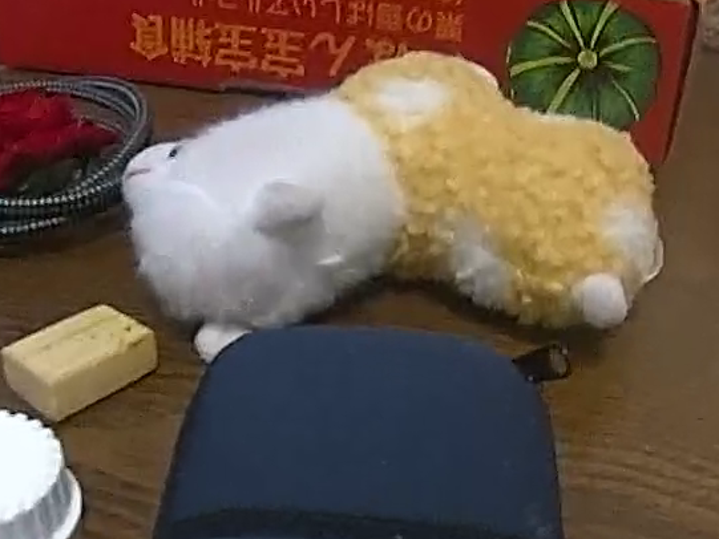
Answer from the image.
Query: Viewing this photo on a small screen that starts at the top and scrolls down, which of the small wooden block near (84, 357) or the plush sheep comes into view first?
Result: the plush sheep
Query: If someone blew on the red fabric flower near (11, 136) from the side facing away from the middle of the photo, which way would it drift in the image, right or left?
Result: right
Query: Suppose the planner flips the frame vertically. Which side, left or right, holds the small wooden block near (84, 357)?
Result: left
Query: If a vertical line is drawn on the image halfway between the small wooden block near (84, 357) and the plush sheep, is the plush sheep to its right or left?
Result: right
Query: If a text caption were centered exactly between the red fabric flower near (11, 136) and the plush sheep, on which side of the caption would the red fabric flower near (11, 136) be: left or right?
Result: left
